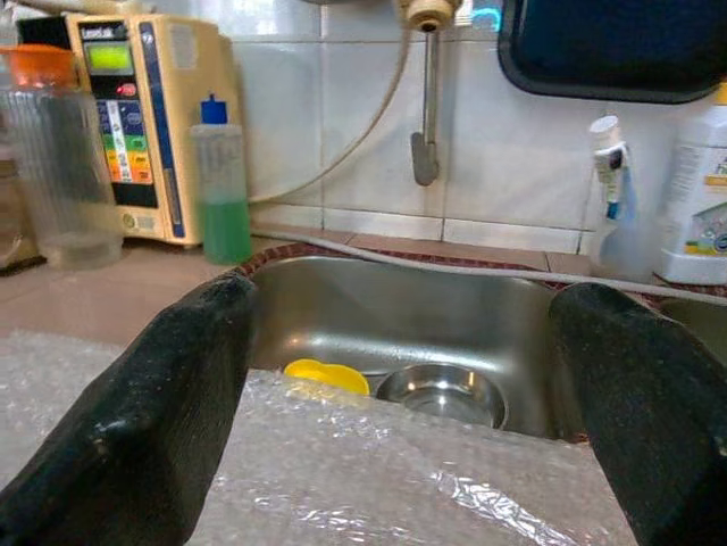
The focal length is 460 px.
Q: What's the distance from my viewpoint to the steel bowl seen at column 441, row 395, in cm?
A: About 59.0 cm.
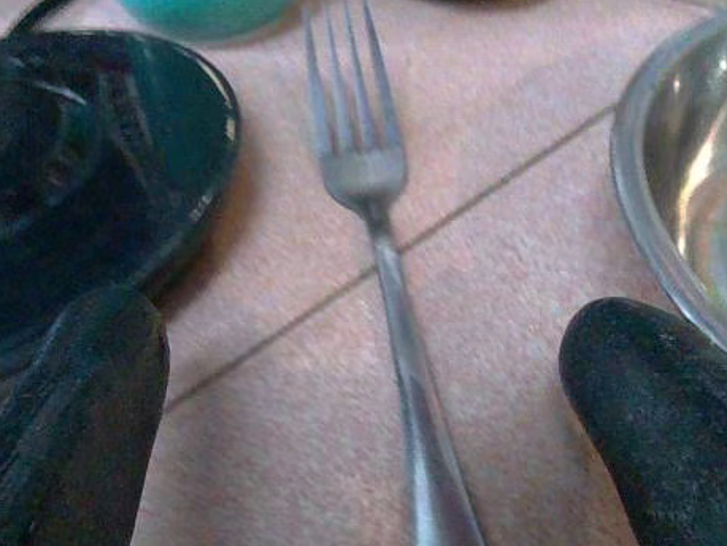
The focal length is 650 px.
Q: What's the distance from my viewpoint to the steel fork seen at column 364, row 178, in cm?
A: About 16.5 cm.
